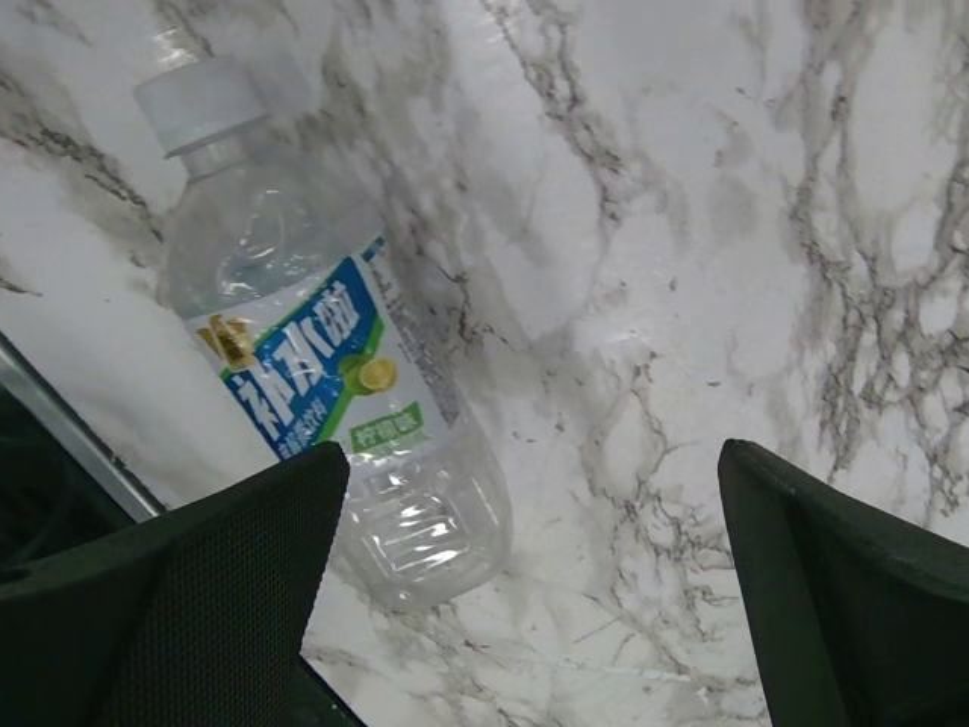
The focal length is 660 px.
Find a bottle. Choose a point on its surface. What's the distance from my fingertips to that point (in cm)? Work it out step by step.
Where the fingertips would meet: at (531, 453), depth ≈ 14.9 cm
Bottle: at (282, 291), depth ≈ 18.7 cm
Forward = object depth - fingertip depth = 18.7 - 14.9 = 3.8 cm
Right of the fingertips ≈ -7.3 cm
Down from the fingertips ≈ -4.1 cm
Distance = √(forward² + right² + down²) = √(3.8² + (-7.3)² + (-4.1)²) = 9.2 cm
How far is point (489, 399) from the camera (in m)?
0.288
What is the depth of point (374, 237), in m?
0.205
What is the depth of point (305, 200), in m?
0.187
